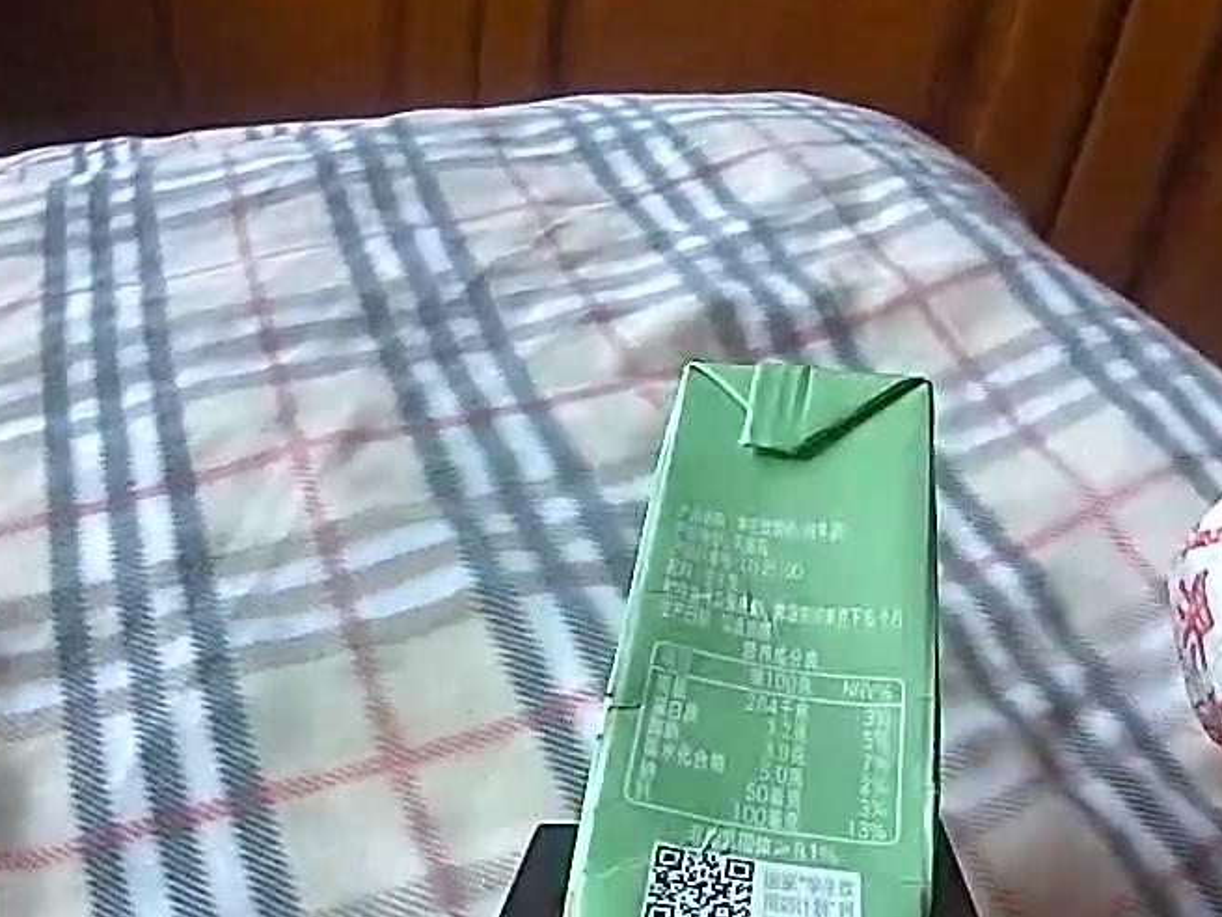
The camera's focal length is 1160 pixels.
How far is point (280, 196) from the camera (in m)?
0.279
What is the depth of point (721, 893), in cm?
9.5
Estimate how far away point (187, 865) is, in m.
0.155
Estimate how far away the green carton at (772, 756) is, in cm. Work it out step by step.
True span ≈ 3.1 cm
Endpoints: (602, 742), (935, 770)
Span in pixels = √((935 − 602)² + (770 − 742)²) = 334 px
Depth = focal length × true span / span in pixels = 1160 × 3.1 / 334 = 10.8 cm
